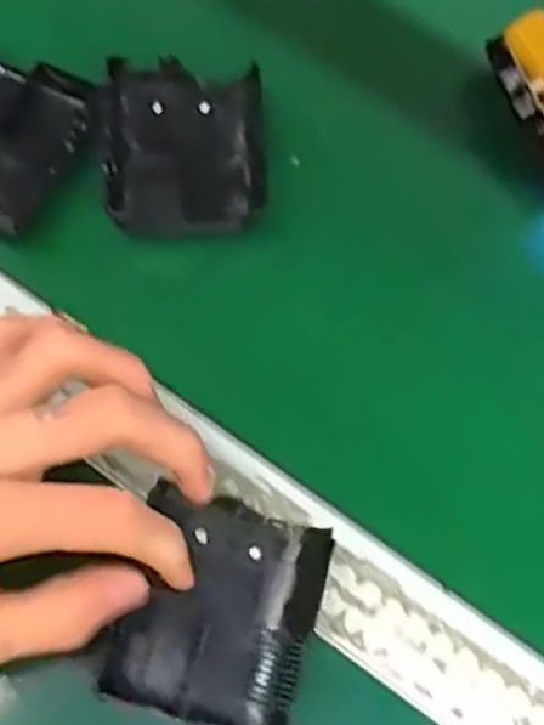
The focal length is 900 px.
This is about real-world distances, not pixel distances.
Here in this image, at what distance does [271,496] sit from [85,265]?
13.4 centimetres

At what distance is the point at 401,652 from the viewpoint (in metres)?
0.342

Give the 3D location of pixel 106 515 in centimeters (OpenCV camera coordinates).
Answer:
(-5.2, 4.8, 27.8)

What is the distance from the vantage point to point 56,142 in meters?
0.383

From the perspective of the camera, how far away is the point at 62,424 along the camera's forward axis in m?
0.278

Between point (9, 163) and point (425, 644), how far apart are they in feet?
0.864

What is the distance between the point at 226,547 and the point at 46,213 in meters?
0.158

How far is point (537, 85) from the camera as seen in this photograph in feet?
1.354

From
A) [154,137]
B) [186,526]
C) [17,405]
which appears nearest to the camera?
[17,405]

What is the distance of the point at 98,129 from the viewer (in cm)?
38.3

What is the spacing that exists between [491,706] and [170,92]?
29.1cm

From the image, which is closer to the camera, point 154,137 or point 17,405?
point 17,405

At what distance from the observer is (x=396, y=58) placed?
485 mm

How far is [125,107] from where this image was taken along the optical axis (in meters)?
0.395

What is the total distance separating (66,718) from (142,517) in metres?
0.101

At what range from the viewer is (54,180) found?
376 mm

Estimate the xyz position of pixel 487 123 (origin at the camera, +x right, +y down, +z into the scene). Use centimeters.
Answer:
(10.5, -11.8, 45.9)

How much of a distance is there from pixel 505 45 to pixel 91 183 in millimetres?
197

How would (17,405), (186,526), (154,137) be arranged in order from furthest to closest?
(154,137)
(186,526)
(17,405)

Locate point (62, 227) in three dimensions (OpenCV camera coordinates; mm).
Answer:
(-90, -58, 382)

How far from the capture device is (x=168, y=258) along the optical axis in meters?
0.416
